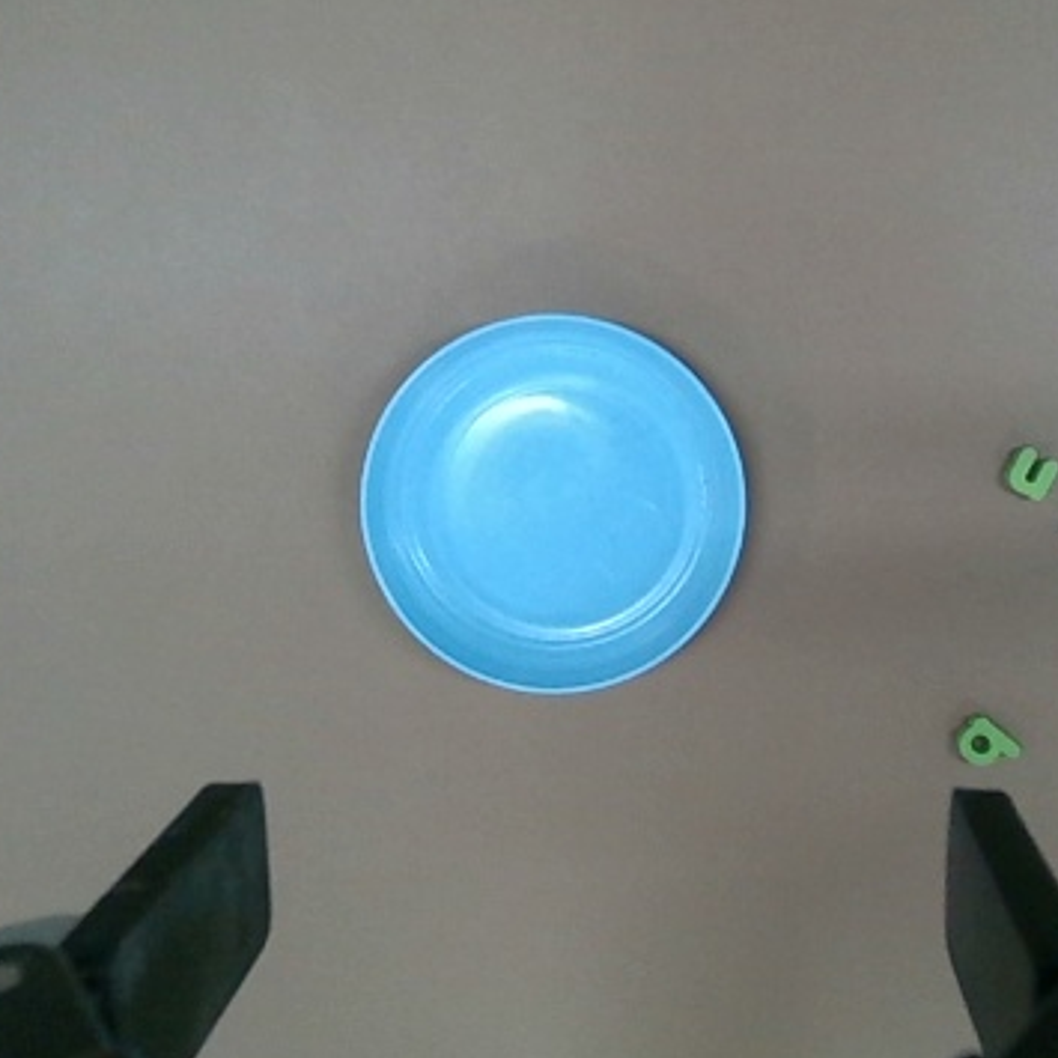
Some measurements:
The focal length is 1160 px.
**Quick one: is the blue plate located at (555, 466) under 26 centimeters wide? Yes or no?**
Yes

**How far off is the blue plate located at (555, 466) from whoever took this picture (cm)? Number only.**
61.8

